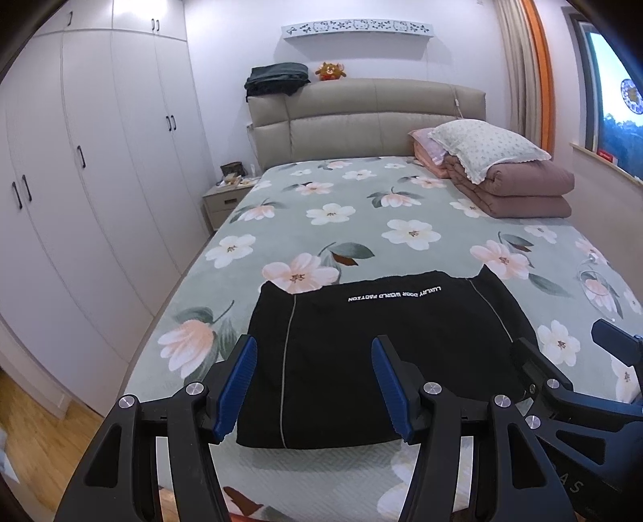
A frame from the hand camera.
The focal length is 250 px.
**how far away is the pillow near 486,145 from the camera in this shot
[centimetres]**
78.9 centimetres

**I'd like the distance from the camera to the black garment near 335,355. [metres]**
0.349 metres

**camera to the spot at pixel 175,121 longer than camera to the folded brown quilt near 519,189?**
Yes

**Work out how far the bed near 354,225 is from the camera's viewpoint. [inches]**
33.1 inches

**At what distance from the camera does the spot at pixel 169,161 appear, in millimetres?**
1359 millimetres

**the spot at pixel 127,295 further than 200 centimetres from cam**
No

